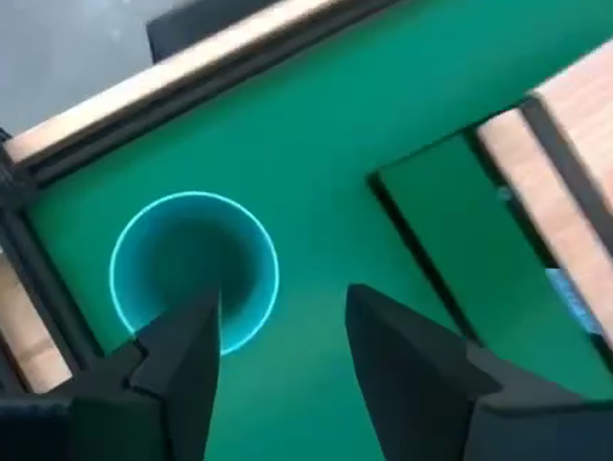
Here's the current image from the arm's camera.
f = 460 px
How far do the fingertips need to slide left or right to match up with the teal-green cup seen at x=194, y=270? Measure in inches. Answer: 1.9 in to the left
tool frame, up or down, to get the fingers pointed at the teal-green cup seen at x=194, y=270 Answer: down
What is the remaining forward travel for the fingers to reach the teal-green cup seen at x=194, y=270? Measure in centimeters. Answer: approx. 21.1 cm
